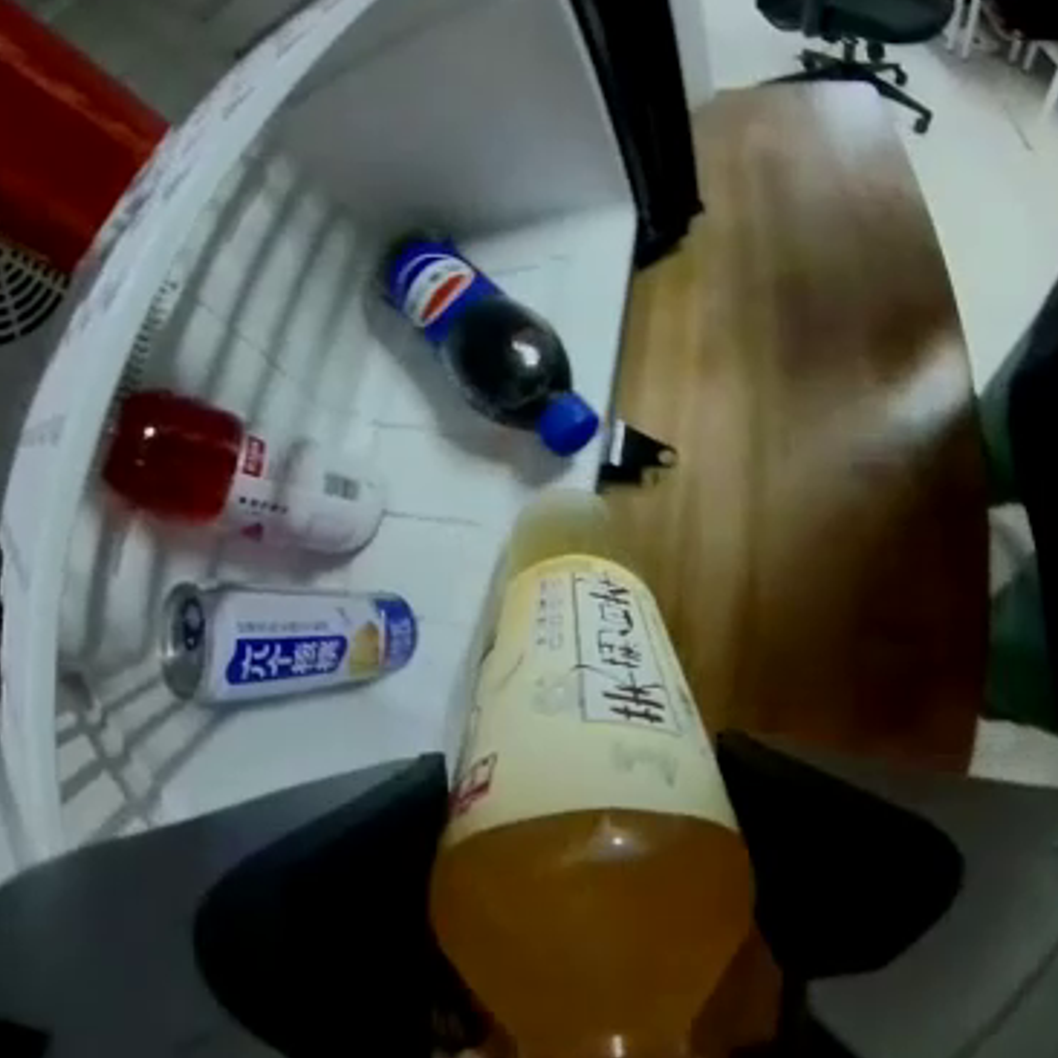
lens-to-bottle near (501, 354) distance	8.3in
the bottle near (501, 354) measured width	2.0in
